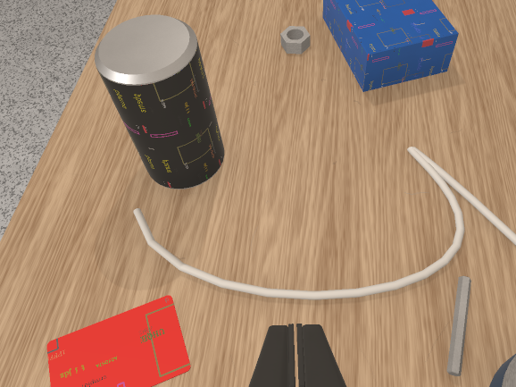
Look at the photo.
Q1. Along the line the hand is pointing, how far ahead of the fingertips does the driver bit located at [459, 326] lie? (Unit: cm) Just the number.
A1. 13.7

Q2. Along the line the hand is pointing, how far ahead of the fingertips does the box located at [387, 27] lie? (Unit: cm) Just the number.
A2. 32.9

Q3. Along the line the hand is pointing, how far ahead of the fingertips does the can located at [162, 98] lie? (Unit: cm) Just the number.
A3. 18.8

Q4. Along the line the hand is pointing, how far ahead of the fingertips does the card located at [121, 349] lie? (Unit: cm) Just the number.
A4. 13.7

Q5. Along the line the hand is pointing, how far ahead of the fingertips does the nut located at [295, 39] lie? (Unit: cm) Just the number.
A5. 39.2

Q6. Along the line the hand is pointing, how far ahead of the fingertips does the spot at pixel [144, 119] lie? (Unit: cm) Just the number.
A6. 19.5

